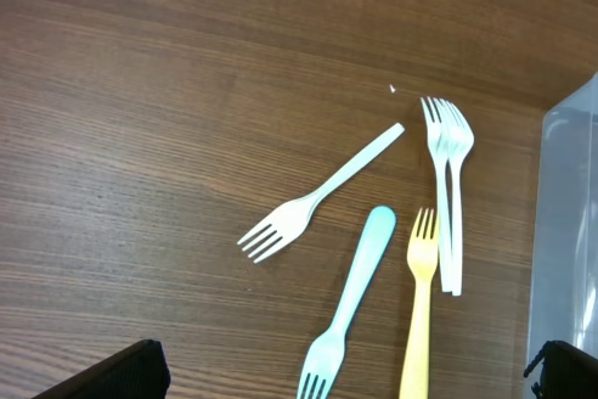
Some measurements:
Query: Suppose the yellow fork at 423,241 stays put and the white fork at 277,230 is blown away from it. Would the white fork at 277,230 drift to the right in the photo?
Result: no
Query: Hand placement for shoving the white fork at 277,230 toward the gripper: right or left side of it, from the camera's view?
Result: left
Query: If the robot was trying to centre the yellow fork at 423,241, did its aim overshoot to the left?
Result: yes
